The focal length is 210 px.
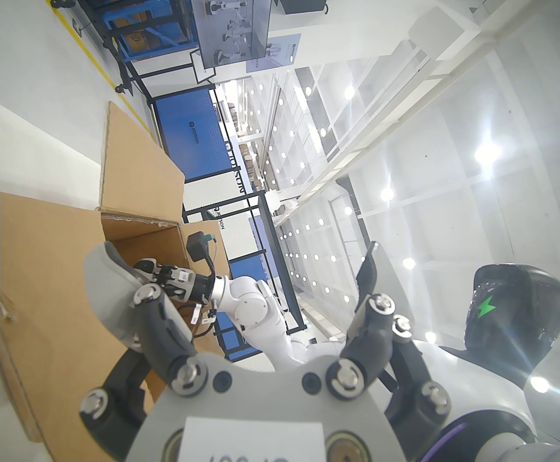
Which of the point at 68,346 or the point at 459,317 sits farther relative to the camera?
the point at 459,317

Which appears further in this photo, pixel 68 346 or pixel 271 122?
pixel 271 122

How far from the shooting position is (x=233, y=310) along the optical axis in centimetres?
43.5

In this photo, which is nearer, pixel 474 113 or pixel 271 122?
pixel 474 113

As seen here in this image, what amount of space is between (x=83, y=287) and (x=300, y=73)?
234.96 inches

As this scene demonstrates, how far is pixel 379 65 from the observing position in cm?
399.9

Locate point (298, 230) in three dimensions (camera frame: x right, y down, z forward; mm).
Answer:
(1026, -137, 7057)

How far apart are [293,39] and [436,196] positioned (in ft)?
12.500

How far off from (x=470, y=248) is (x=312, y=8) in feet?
15.089

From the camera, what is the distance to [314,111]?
5.171 meters

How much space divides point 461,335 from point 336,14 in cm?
584.1

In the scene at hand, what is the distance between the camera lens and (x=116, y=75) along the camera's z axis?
223.1 centimetres

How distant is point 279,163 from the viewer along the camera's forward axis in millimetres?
6037

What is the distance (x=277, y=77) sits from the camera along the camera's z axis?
4.699 m

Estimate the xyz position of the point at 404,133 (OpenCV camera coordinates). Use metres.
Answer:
(3.025, -2.243, 4.494)

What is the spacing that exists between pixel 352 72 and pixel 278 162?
2.683 m

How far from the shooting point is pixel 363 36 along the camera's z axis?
116.53 inches

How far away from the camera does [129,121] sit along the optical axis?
0.796ft

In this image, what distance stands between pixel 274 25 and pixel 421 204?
4133mm

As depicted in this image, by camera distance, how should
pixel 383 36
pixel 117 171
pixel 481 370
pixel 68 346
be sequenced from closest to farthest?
pixel 68 346
pixel 117 171
pixel 481 370
pixel 383 36

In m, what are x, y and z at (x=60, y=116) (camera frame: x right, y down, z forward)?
(-1.362, -0.779, 1.261)

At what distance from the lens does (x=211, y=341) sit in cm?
47.6

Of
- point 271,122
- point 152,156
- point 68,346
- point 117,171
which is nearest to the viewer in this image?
point 68,346
